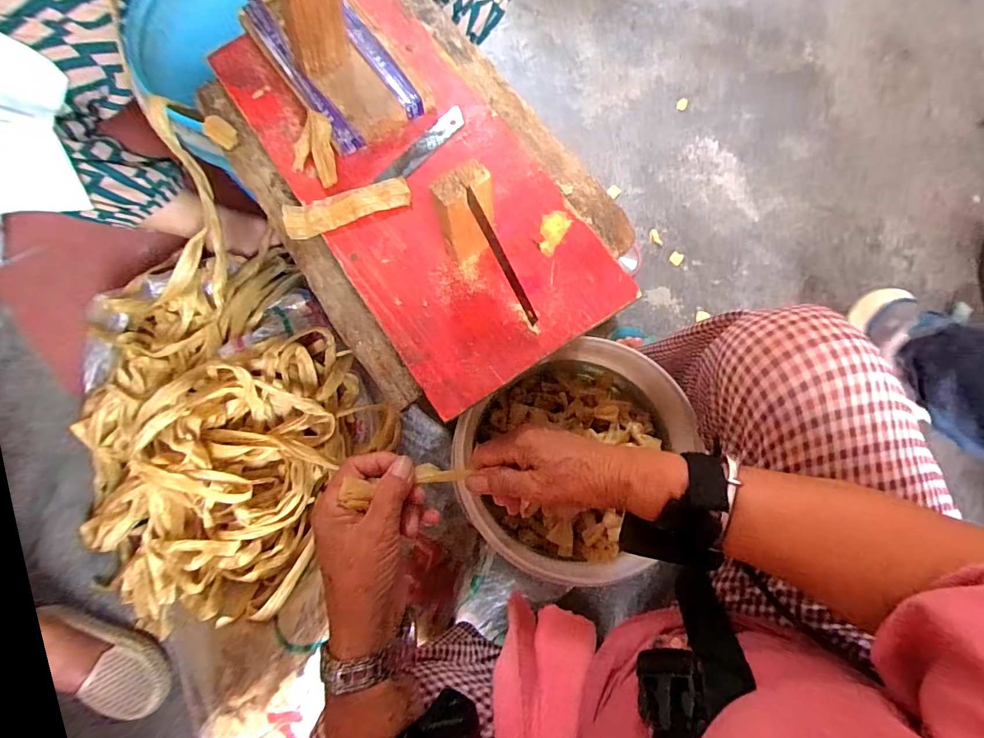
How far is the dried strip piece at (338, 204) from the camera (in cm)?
34.2
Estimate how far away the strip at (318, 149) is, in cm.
34.7
